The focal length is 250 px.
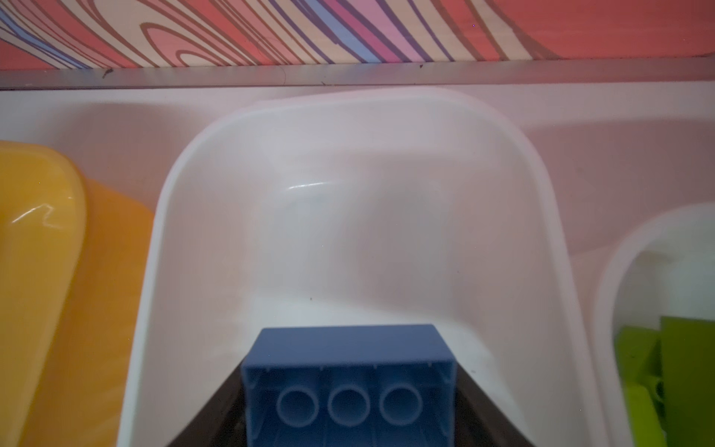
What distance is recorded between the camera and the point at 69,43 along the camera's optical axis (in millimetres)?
230

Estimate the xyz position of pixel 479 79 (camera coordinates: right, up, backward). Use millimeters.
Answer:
(107, 105, -197)

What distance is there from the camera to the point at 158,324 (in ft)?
0.347

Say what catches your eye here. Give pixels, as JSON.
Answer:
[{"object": "blue studded plastic brick", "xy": [348, 363]}]

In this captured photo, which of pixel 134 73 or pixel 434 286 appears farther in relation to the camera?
pixel 134 73

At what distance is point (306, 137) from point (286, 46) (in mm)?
129

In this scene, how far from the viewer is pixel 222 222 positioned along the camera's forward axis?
140 millimetres

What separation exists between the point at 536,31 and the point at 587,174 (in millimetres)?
106

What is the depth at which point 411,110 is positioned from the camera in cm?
11.5

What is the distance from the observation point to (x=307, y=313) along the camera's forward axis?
0.507ft

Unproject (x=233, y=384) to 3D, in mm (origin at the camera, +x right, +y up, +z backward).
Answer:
(-32, -45, -74)

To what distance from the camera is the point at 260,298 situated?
0.522 feet

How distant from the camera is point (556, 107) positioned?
0.170 meters

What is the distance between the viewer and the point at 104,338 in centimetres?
13.1

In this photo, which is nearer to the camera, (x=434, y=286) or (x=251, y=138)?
(x=251, y=138)

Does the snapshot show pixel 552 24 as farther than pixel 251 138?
Yes

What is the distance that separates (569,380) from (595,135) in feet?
0.506

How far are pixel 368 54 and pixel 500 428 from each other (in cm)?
23.4
